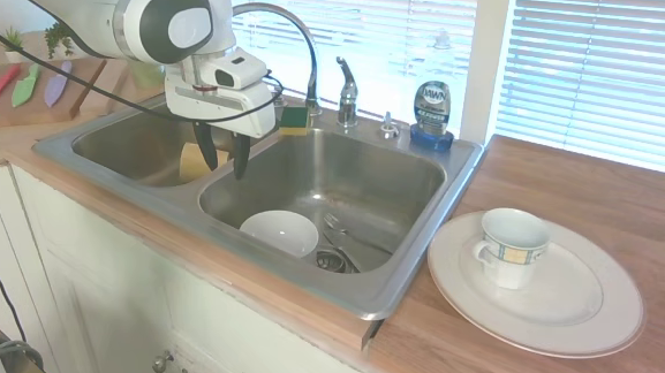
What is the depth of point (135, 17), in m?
0.519
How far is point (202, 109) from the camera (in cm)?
69.8
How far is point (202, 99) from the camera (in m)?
0.692
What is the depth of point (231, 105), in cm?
65.8
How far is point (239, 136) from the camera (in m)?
0.683
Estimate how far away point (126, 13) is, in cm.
52.7
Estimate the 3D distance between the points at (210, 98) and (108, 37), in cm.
17.7
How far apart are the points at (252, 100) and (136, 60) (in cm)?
15.9
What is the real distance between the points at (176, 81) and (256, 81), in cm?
15.2
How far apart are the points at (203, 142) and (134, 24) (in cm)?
26.9
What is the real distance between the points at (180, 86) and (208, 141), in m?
0.102
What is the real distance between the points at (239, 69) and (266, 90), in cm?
5.1
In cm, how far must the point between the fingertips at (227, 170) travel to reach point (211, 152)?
4.2
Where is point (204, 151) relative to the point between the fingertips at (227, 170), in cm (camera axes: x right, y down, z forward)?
-3.8, -3.3, -0.4
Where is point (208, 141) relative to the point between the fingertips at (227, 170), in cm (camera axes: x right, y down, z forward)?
-3.2, -5.0, -0.6
